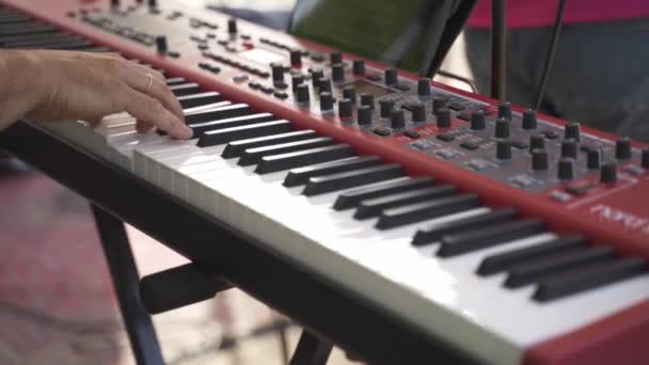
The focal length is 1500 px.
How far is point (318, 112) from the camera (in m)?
1.32
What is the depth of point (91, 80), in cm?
130.1
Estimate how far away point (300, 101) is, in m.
1.35
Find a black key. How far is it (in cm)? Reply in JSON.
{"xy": [528, 254], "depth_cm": 101.1}
